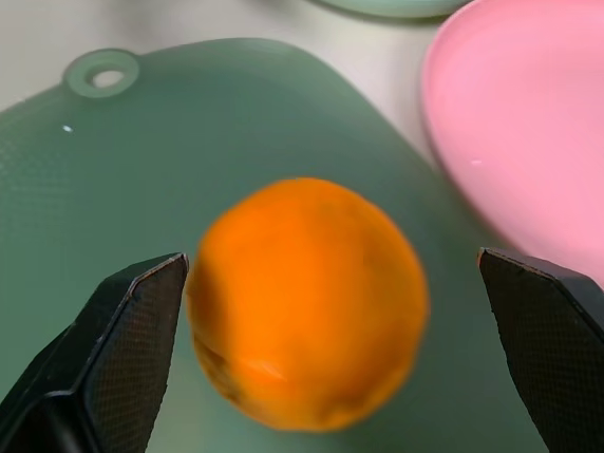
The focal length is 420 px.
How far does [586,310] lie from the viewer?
68 mm

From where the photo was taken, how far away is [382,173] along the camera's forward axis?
193mm

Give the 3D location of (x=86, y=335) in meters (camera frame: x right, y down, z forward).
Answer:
(-0.033, 0.017, 0.063)

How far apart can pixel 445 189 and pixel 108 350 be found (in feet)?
0.537

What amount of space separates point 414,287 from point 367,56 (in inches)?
6.45

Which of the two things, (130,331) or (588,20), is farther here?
(588,20)

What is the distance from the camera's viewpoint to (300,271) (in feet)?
0.330

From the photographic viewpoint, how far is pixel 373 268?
0.103 metres

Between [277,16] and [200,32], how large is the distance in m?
0.046

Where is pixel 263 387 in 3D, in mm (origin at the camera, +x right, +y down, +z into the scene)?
(-9, 36, 94)

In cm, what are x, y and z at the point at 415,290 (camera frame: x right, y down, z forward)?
(2.9, 1.7, 10.8)

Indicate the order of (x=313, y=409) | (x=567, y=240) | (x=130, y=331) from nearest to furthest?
(x=130, y=331) → (x=313, y=409) → (x=567, y=240)

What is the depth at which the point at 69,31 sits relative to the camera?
0.744 feet

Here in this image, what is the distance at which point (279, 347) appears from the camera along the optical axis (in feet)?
0.307

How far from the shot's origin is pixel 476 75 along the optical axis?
0.223 m

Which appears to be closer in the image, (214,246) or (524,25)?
(214,246)

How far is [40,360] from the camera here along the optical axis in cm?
6.0

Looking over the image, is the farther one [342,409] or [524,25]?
[524,25]

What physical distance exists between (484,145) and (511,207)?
0.117ft

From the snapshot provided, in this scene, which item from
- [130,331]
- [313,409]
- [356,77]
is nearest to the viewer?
[130,331]

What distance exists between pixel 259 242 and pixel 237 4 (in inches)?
7.80

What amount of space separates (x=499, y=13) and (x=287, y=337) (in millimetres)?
237

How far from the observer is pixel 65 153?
0.188m
